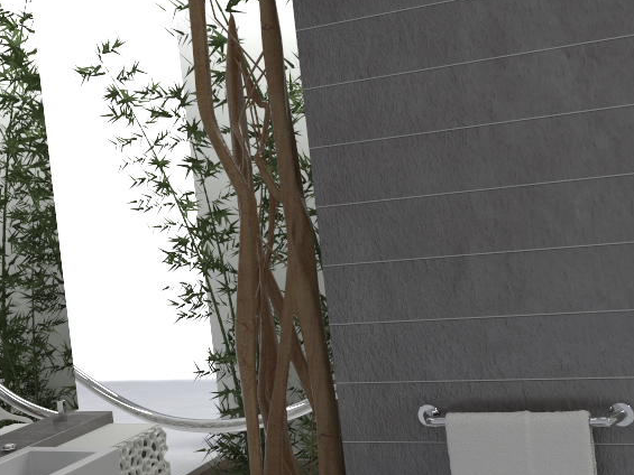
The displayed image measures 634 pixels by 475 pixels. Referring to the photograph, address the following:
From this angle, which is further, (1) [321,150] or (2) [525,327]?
(1) [321,150]

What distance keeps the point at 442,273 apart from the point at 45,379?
2.16 meters

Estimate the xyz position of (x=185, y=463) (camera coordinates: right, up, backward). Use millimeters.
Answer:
(-920, -1580, -6959)

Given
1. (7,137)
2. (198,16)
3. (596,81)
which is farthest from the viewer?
(7,137)

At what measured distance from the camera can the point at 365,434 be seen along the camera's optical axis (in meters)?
2.24

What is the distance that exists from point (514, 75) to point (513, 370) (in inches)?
24.0

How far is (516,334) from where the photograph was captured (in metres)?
2.09

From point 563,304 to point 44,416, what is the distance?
7.81 ft

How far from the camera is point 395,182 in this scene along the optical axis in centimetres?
217

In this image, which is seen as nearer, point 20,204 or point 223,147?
point 223,147

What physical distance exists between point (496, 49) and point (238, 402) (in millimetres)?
4756

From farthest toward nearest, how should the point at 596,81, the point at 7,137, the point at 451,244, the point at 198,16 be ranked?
the point at 7,137 > the point at 198,16 > the point at 451,244 > the point at 596,81

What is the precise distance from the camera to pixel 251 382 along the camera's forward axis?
242cm

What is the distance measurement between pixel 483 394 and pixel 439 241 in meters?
0.34

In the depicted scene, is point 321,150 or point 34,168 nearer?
point 321,150

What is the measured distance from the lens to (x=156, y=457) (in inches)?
148

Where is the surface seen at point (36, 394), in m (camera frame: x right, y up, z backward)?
(-1.07, -0.60, -3.74)

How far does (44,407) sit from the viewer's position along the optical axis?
12.4 ft

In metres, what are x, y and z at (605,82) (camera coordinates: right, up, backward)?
(0.56, 0.31, -1.98)

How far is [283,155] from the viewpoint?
239 centimetres

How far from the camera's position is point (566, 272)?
2.04 m

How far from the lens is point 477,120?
6.84ft

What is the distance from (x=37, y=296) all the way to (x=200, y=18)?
180cm
